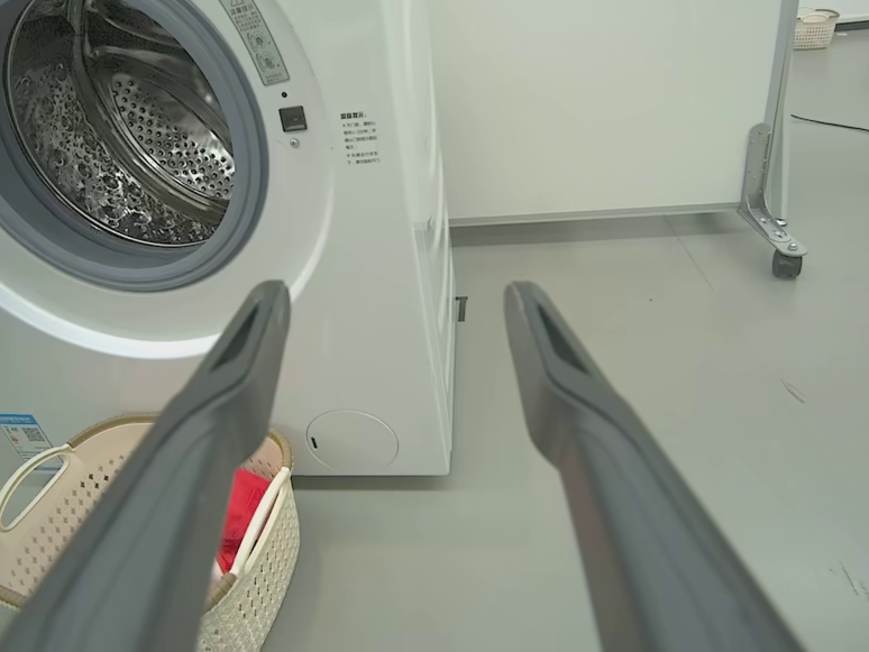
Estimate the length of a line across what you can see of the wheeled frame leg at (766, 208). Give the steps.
Actual size ≈ 25.7 cm
Opposite edges: (748, 144), (786, 277)
Size in the image = √((786 - 748)² + (277 - 144)²) = 138 px
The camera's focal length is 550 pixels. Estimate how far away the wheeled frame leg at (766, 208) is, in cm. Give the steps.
Depth = focal length · actual size / size in the image = 550 · 25.7 / 138 = 102.4 cm
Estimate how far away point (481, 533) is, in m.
0.65
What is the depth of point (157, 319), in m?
0.64
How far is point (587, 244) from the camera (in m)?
1.22
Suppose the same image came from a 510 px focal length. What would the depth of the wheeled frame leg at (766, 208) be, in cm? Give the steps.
Depth = focal length · actual size / size in the image = 510 · 25.7 / 138 = 95.0 cm
